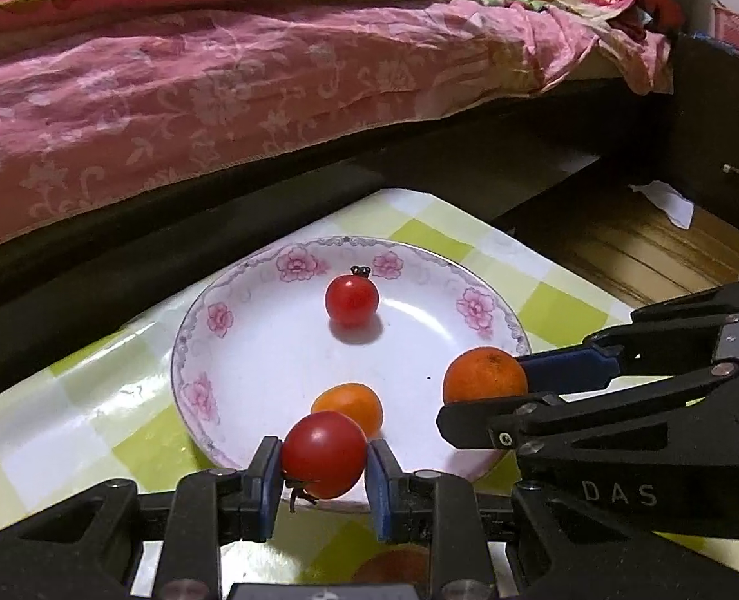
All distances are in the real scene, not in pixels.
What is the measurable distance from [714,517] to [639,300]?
85.9 cm

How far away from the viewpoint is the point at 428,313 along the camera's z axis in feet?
0.958

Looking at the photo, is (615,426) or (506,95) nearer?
(615,426)

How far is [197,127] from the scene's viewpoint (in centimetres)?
27.5

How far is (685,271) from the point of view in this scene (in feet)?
2.974

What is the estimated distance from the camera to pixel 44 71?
0.206 m

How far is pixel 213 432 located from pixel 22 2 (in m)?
0.276

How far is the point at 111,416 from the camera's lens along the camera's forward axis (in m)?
0.223

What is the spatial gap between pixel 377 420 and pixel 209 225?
17.3 cm

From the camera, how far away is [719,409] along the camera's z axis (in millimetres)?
87

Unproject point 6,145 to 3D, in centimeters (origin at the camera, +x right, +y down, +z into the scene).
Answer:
(-19.1, -8.9, 19.3)

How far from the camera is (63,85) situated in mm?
213

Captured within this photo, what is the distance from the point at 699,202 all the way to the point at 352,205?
1327 mm

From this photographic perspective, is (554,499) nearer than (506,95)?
Yes

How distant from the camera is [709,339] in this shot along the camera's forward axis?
0.435 ft

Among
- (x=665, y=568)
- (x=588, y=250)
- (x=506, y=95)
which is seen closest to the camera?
(x=665, y=568)

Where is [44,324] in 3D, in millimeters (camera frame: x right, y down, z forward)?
(-190, 11, 235)

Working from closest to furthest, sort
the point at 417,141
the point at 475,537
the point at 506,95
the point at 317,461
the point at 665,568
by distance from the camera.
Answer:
the point at 665,568 → the point at 475,537 → the point at 317,461 → the point at 417,141 → the point at 506,95

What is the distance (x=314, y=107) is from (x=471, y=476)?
277 mm

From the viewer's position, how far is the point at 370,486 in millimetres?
136

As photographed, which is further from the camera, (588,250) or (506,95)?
(588,250)

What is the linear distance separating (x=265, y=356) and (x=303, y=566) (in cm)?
11.9

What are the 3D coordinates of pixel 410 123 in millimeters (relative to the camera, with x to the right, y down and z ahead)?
(40, -164, 423)
